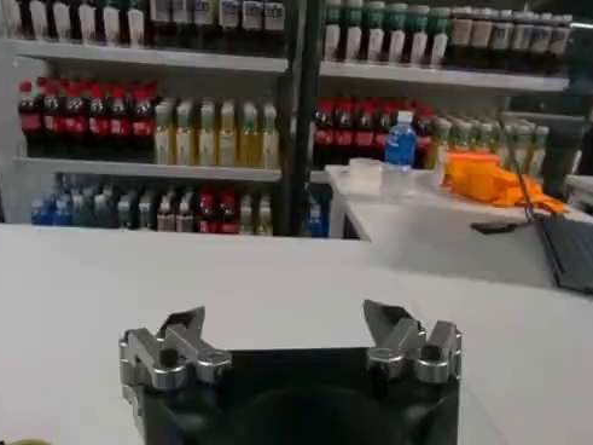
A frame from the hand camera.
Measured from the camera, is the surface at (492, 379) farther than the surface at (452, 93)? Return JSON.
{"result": false}

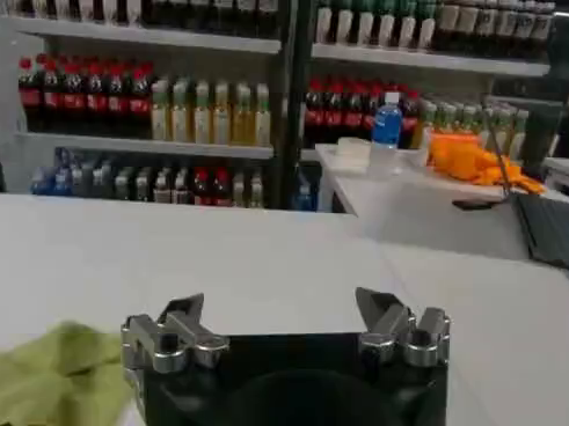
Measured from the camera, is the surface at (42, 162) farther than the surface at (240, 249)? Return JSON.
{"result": true}

